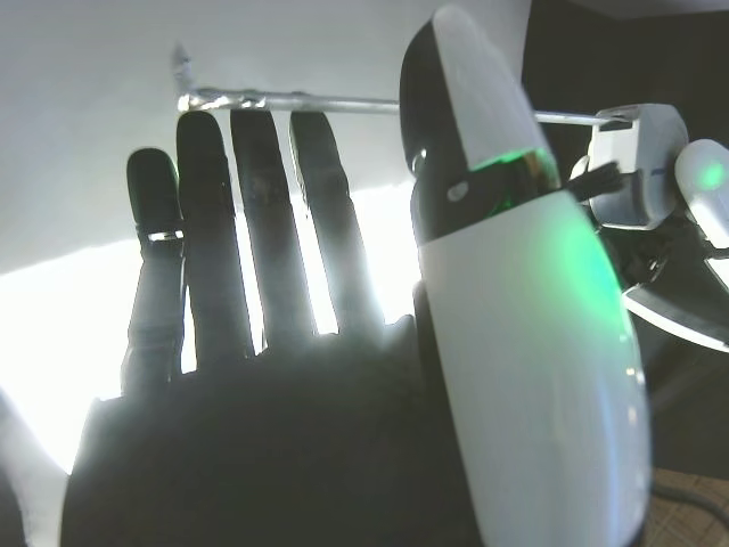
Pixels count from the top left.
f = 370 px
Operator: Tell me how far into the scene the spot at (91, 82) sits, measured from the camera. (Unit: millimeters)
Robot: Along the camera's viewing axis, the spot at (91, 82) is 241 mm out.
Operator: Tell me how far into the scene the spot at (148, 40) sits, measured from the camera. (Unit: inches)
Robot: From where the picture was taken, the spot at (148, 40) is about 9.6 in away.
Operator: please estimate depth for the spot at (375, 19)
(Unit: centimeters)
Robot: The distance from the camera to the spot at (375, 19) is 29.9 cm.
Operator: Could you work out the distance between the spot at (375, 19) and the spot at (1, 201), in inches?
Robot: The spot at (375, 19) and the spot at (1, 201) are 12.7 in apart.
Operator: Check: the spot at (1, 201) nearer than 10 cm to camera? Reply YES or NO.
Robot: NO
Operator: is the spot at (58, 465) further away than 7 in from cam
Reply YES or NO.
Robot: YES
